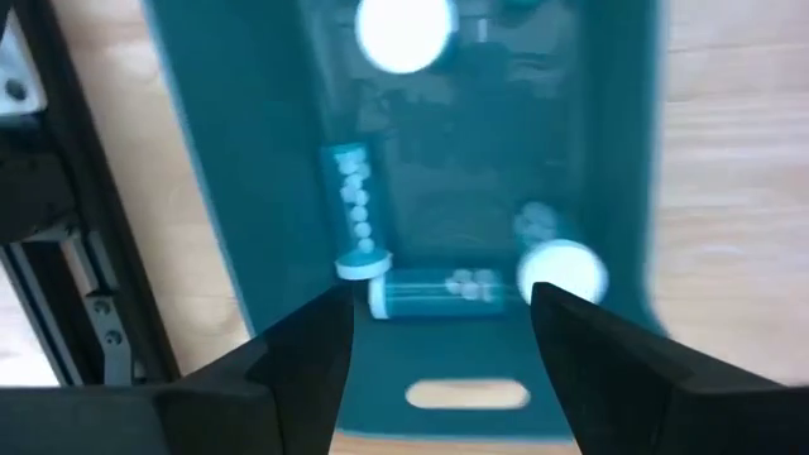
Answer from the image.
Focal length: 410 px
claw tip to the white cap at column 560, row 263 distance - 0.050 metres
